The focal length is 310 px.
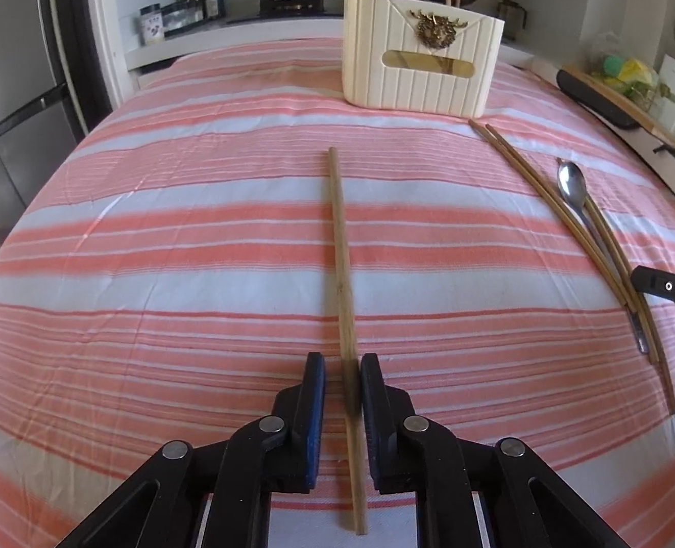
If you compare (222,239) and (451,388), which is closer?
(451,388)

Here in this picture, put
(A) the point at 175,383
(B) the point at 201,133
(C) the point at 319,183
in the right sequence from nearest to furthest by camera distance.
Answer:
(A) the point at 175,383
(C) the point at 319,183
(B) the point at 201,133

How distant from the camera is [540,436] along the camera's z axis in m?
0.102

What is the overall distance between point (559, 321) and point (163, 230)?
0.784ft

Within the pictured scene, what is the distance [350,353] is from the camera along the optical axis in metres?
0.130

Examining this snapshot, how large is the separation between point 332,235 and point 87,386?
0.153 meters

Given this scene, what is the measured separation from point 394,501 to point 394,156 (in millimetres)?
223

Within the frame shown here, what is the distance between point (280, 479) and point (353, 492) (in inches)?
1.82

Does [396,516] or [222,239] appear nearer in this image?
[396,516]

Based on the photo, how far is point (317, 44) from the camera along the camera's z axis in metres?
0.515

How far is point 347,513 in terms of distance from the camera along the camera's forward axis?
3.45 inches

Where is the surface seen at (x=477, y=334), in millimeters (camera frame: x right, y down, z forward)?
(66, 28, 136)

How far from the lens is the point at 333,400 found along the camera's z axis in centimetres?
11.7

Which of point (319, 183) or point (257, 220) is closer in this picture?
point (257, 220)

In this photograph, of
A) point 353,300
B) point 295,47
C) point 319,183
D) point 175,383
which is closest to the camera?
point 175,383

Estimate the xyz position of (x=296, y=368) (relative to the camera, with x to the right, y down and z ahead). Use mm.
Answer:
(-17, 39, 125)

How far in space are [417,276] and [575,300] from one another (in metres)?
0.103

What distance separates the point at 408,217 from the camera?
185mm

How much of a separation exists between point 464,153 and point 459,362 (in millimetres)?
190

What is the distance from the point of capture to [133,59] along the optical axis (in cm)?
51.3

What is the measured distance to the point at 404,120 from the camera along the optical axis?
0.273 m

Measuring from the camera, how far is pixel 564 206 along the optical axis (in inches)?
7.87

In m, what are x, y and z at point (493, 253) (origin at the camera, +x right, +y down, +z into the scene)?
(0.091, -0.013, 0.169)
